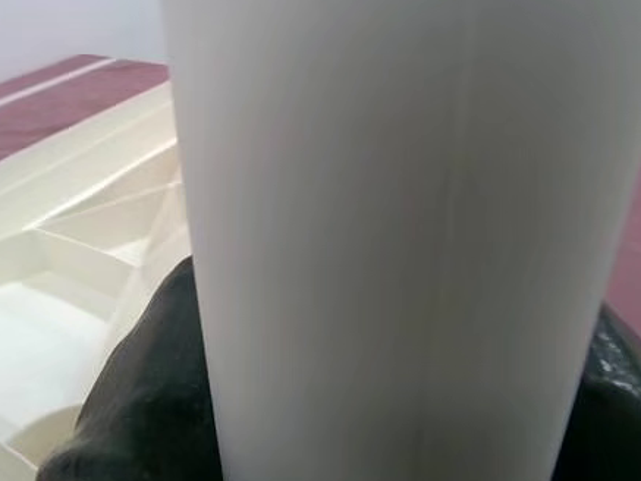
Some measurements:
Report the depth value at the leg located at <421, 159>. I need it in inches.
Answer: 2.2
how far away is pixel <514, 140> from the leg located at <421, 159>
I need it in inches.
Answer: 0.3
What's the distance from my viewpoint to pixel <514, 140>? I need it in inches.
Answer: 2.2
